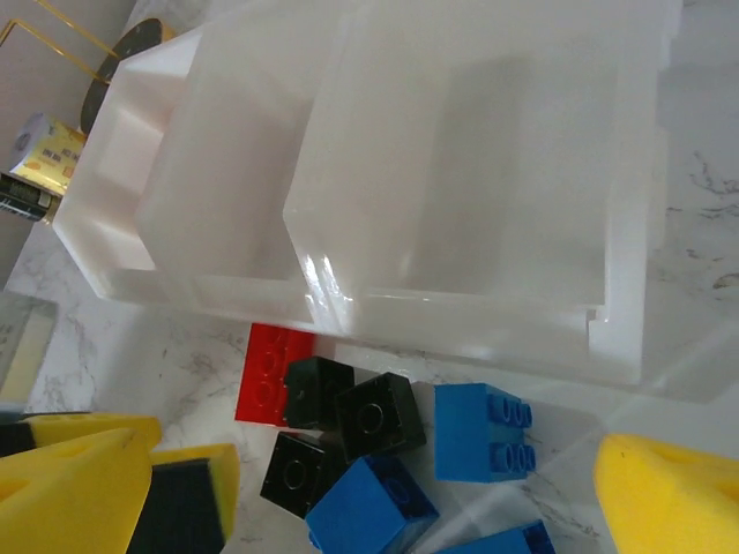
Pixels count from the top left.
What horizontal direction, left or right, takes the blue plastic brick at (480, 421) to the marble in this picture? Left.
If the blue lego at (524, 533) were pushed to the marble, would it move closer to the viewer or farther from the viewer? Farther.
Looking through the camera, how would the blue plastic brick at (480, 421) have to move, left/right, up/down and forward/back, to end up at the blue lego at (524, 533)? 1.5 cm to the right, then 3.8 cm down, then 0.1 cm forward.
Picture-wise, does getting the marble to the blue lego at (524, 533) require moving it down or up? Down.
